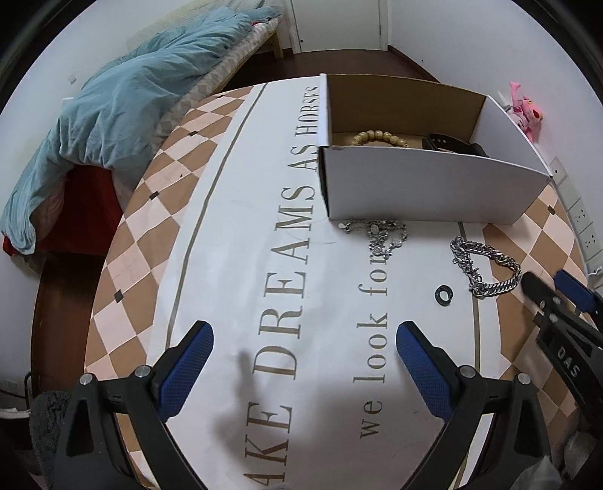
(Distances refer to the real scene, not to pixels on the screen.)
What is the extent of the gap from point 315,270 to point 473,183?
0.127 meters

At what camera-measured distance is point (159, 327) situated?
0.509 feet

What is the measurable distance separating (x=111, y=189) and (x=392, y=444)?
51.8 cm

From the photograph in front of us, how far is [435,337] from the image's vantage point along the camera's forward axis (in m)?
0.127

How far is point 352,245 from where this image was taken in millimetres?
164

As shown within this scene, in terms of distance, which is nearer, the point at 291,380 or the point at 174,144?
the point at 291,380

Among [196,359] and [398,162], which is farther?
[398,162]

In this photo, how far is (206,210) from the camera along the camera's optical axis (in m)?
0.199

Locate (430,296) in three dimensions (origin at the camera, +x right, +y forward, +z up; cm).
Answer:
(8.7, 13.9, -2.7)

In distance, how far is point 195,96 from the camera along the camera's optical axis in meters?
0.412

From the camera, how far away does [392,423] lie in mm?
107

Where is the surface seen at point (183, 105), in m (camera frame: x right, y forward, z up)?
(-0.264, 0.384, 0.334)

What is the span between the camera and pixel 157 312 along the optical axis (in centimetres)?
16.1

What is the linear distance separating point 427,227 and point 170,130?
477 mm

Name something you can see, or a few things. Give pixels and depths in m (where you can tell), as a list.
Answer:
- white cardboard box (426, 189): 0.132 m
- thin silver chain (381, 236)
- wooden bead bracelet (379, 137)
- heavy silver chain bracelet (484, 266)
- small black ring (444, 296)
- black band (452, 145)

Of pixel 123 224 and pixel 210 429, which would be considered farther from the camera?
pixel 123 224

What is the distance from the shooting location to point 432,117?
7.18 inches

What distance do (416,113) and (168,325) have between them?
30.2 cm
